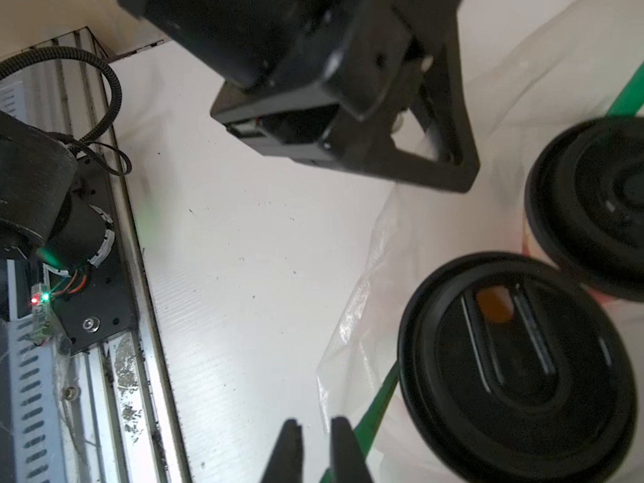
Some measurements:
[request] How far must the arm move sideways so the gripper is aligned with the lid at 516,372?
[reply] Roughly 78 millimetres to the right.
[request] How far does the arm still need to advance before the fingertips are even with the lid at 516,372?
[reply] 40 millimetres in the pointing direction.
